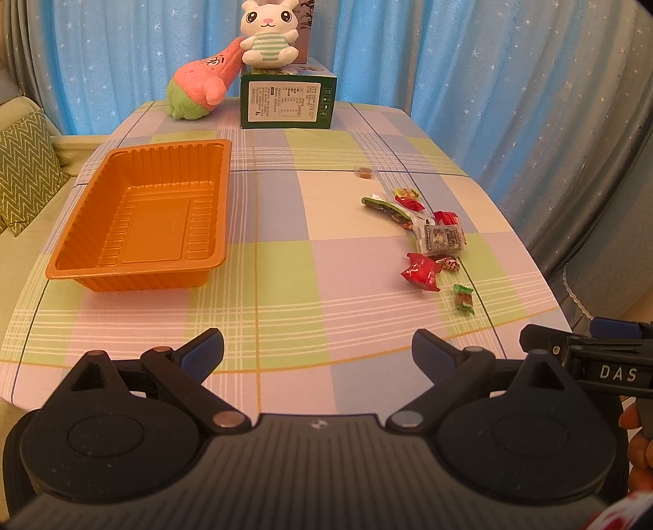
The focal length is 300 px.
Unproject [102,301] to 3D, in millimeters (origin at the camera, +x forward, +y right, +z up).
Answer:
(296, -259, -52)

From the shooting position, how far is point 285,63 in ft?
1.813

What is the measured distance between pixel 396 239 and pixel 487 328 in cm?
18.3

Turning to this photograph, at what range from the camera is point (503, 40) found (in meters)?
0.638

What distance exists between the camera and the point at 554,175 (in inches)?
35.84

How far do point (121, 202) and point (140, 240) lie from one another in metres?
0.109

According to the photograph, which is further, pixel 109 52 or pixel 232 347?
pixel 109 52

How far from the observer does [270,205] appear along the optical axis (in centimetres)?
45.2

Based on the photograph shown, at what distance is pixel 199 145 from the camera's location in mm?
437

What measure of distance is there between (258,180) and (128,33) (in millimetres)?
946

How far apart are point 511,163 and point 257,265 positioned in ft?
3.668

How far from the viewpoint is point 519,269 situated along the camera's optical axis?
42.9 centimetres

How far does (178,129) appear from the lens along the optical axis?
0.595 meters

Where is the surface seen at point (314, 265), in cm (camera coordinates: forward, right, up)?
(38.4, -0.6, -0.9)

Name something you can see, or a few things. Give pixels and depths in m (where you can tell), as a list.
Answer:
- empty orange tray [102,212]: 0.355 m
- clear silver packet [442,236]
- cushion [24,171]
- green box [287,100]: 0.593 m
- white bunny plush [267,34]: 0.508 m
- red packet [420,270]: 0.356 m

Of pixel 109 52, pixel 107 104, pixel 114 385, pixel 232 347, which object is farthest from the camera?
pixel 107 104

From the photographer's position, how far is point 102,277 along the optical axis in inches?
10.62

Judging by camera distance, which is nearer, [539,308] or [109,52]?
[539,308]
